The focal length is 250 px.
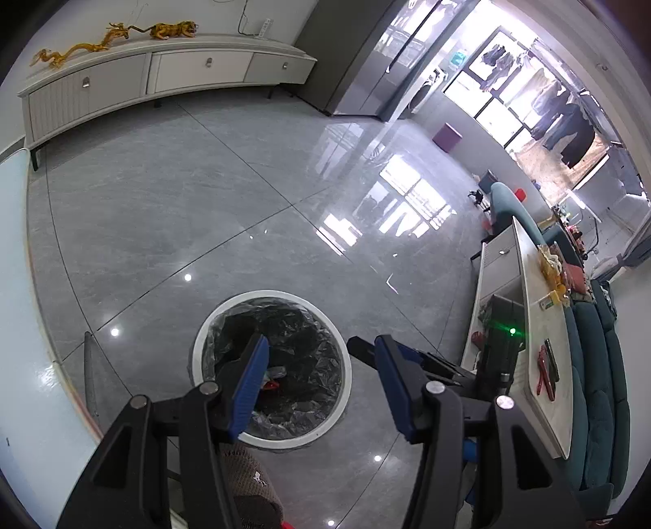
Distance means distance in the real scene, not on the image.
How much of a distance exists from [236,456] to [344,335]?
1.526 feet

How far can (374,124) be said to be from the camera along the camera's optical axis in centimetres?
202.1

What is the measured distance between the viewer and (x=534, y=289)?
2.395 feet

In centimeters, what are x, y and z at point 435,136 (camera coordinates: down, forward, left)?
(-197.8, 291.4, -161.7)

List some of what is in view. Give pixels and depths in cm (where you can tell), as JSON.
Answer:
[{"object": "teal sofa", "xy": [598, 387]}, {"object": "long white TV cabinet", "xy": [163, 73]}, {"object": "white coffee table", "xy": [543, 326]}, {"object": "white round trash bin", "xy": [344, 391], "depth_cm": 36.6}]

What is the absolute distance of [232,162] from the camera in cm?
90.6

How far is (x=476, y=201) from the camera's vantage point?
220.8cm

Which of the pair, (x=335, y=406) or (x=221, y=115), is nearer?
(x=335, y=406)

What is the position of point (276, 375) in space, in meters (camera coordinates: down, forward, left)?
(0.198, 0.457, 0.090)

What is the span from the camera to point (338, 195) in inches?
43.41

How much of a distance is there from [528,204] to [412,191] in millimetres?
2805

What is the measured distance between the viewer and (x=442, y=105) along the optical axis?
2734mm

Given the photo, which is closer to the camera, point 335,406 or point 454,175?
point 335,406

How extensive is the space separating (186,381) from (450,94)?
4274 mm

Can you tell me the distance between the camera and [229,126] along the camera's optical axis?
3.396 ft

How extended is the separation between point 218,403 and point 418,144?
2955mm

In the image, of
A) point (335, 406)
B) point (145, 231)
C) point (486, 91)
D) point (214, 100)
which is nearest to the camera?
point (335, 406)

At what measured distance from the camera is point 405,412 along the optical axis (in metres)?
0.070
